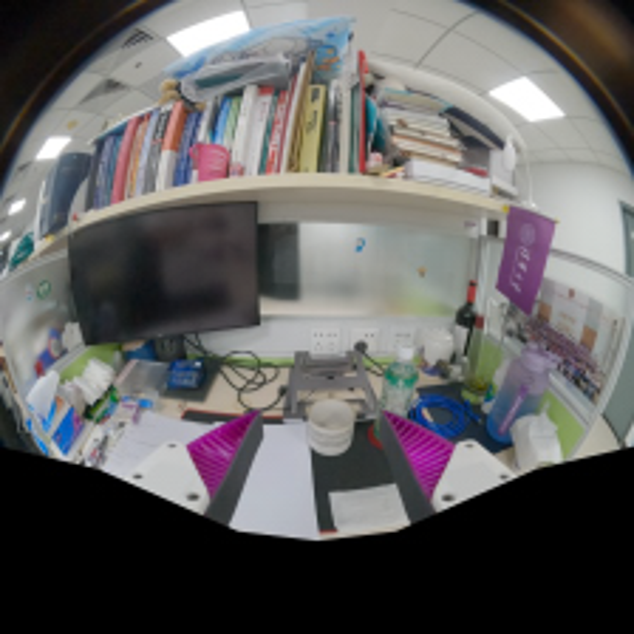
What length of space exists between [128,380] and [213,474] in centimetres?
63.0

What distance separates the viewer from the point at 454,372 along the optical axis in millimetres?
565

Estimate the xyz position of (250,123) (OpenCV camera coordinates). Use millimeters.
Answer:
(-123, -354, 336)

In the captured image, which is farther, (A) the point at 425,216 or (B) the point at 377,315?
(B) the point at 377,315

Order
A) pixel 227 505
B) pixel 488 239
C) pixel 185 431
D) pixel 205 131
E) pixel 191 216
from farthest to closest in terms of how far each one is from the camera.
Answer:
pixel 488 239, pixel 191 216, pixel 185 431, pixel 205 131, pixel 227 505

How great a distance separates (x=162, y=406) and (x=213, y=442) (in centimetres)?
56.5

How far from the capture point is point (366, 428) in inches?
19.23

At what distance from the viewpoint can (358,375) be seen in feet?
1.983

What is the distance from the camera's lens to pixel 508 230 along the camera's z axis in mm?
377

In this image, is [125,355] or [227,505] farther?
[125,355]

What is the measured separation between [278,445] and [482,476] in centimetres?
44.6

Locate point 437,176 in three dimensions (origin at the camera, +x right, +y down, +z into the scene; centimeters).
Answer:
(20.6, -24.0, 34.0)

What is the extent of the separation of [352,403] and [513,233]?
1.747 ft

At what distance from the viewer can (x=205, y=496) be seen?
61 mm

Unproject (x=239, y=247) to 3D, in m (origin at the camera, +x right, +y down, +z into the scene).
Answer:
(-0.186, -0.163, 0.553)

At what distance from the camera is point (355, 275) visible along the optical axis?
0.677 meters

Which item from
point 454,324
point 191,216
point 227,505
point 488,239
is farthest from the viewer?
point 454,324

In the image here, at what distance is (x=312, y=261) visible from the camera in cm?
65.9

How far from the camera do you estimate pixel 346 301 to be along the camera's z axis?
703 millimetres

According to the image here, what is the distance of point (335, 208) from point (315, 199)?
0.084 meters

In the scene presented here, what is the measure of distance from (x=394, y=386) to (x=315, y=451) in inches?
7.94

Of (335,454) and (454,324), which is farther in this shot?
(454,324)

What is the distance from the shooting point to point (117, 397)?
0.471m
